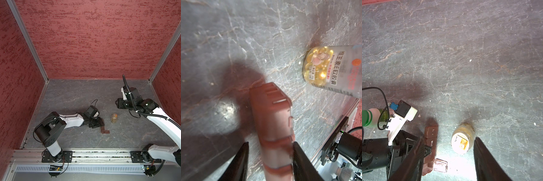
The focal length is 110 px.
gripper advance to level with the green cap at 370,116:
0.16 meters
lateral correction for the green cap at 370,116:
Left 0.20 meters
